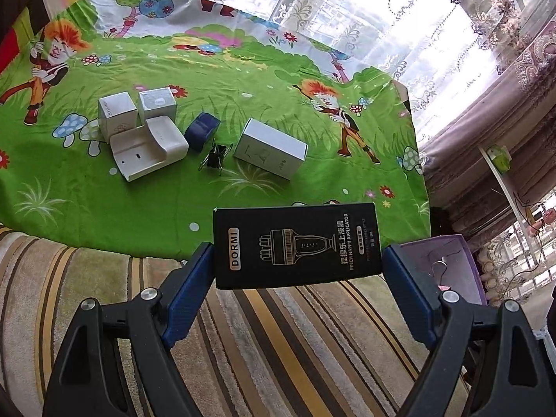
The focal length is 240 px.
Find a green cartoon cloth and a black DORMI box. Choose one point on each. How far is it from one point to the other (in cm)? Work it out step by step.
Green cartoon cloth: at (228, 63), depth ≈ 44.3 cm
Black DORMI box: at (298, 245), depth ≈ 10.8 cm
Difference across the image ≈ 30.7 cm
Depth difference = 44.3 - 10.8 = 33.5 cm
Straight-line distance = √(difference across the image² + depth difference²) = √(30.7² + 33.5²) = 45.4 cm
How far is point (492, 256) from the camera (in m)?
1.359
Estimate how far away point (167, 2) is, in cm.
42.8
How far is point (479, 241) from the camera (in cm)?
138.8
